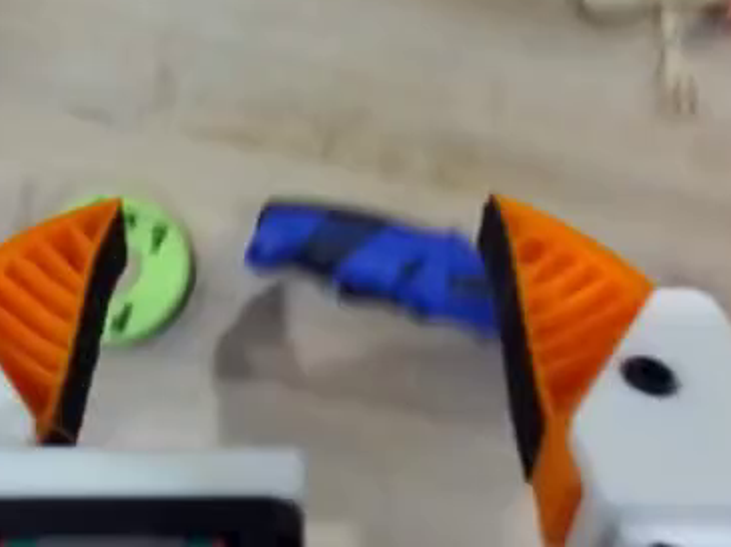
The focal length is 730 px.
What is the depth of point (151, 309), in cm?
40.5
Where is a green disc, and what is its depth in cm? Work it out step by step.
Pixel: (145, 305)
Edge pixels: (145, 337), (156, 207)
Size in pixels = sqrt((156 - 145)^2 + (337 - 207)^2) = 130 px
Physical size ≈ 7.3 cm
Depth = focal length * physical size / size in pixels = 730 * 7.3 / 130 = 41.0 cm
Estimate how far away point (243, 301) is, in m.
0.426
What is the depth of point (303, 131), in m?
0.457
